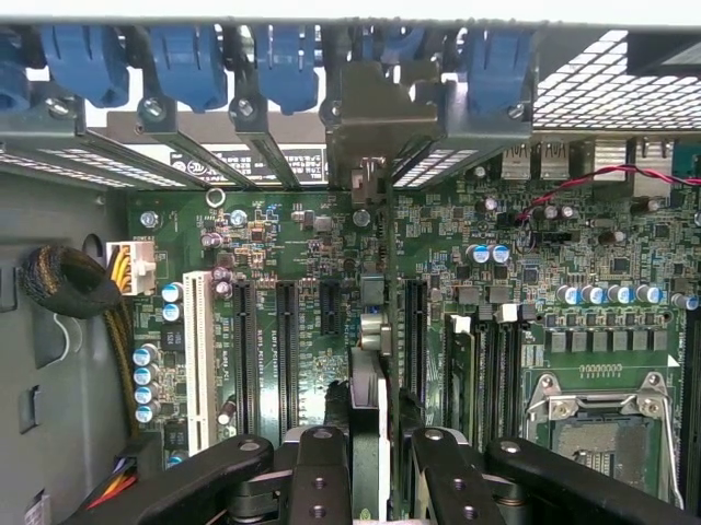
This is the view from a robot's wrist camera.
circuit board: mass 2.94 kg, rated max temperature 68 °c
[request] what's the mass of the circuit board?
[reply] the circuit board has a mass of 2.94 kg.
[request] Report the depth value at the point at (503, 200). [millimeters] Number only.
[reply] 208
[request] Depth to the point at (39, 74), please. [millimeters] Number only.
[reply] 92
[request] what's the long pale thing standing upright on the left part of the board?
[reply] a white expansion slot
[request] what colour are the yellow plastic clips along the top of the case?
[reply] blue
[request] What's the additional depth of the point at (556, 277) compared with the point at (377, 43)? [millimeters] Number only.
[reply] 125
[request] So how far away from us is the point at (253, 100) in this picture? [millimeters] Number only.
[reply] 95
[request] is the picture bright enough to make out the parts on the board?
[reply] yes, well lit
